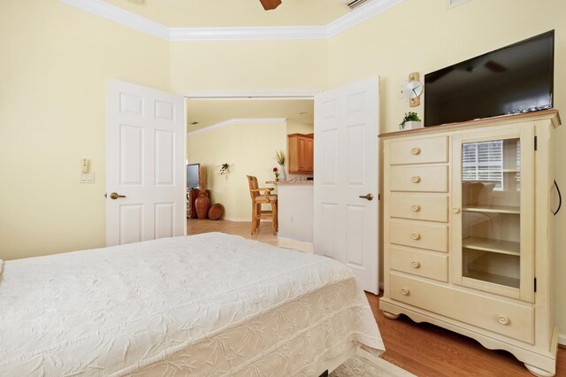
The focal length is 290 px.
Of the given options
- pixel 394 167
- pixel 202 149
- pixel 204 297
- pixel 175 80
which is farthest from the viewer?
pixel 202 149

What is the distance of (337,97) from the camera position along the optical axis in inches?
118

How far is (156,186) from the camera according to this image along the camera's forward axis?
121 inches

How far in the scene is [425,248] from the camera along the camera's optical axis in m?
2.04

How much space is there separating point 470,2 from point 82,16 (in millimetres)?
3379

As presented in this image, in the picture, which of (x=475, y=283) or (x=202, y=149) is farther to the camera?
(x=202, y=149)

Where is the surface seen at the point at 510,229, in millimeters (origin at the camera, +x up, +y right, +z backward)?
(-248, 1374, -1744)

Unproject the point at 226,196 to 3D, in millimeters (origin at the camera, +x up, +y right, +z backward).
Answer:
(-205, -1528, -7867)

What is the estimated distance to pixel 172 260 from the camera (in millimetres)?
1460

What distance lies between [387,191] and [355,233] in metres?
0.72

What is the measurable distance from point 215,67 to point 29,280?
279 centimetres

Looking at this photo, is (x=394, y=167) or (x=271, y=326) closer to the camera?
(x=271, y=326)

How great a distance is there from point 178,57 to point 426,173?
2917 mm

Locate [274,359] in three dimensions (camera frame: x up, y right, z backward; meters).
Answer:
(-0.60, -0.03, -1.02)

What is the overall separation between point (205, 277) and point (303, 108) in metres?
5.47

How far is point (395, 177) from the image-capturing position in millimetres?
2232

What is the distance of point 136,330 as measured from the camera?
783mm

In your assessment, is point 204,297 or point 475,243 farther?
point 475,243

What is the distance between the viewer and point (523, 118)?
1.64 m

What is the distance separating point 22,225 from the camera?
2410mm

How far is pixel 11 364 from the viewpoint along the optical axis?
629mm

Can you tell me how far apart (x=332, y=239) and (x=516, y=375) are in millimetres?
1747

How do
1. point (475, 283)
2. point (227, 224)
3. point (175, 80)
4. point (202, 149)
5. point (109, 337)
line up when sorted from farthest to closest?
point (202, 149) → point (227, 224) → point (175, 80) → point (475, 283) → point (109, 337)
